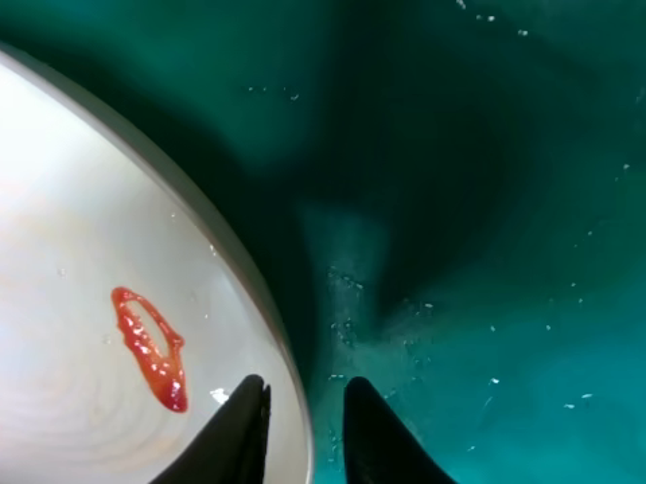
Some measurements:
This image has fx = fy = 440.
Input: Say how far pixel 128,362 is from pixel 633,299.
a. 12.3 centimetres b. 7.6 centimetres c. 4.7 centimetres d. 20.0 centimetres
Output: a.
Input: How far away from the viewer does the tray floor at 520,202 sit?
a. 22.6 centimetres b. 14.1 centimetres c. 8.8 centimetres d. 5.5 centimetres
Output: c.
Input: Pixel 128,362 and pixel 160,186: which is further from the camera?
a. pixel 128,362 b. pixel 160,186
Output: a.
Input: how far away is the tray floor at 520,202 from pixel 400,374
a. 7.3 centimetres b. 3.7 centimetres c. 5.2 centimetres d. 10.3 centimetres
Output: c.
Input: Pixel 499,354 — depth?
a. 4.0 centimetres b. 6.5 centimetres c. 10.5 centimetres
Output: c.
